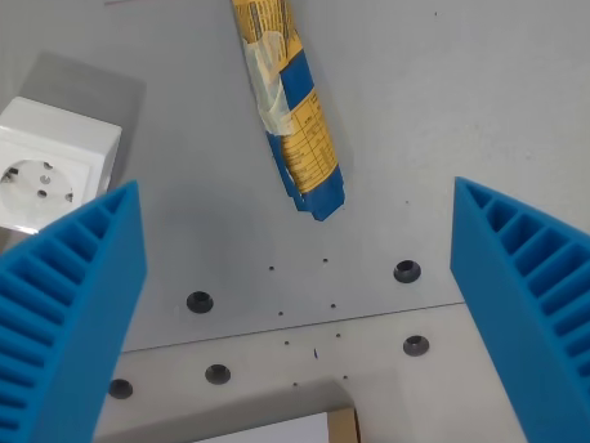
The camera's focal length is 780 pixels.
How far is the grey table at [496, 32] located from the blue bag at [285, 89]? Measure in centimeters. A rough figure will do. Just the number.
13
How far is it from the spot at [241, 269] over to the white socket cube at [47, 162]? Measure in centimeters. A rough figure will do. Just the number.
14
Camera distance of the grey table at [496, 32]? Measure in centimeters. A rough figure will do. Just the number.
44
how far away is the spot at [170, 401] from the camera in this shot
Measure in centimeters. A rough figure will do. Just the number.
56
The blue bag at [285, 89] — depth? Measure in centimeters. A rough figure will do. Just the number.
43
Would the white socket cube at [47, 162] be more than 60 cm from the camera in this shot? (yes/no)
No
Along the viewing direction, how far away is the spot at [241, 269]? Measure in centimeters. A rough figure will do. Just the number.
52
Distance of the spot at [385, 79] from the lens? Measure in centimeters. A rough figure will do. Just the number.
46
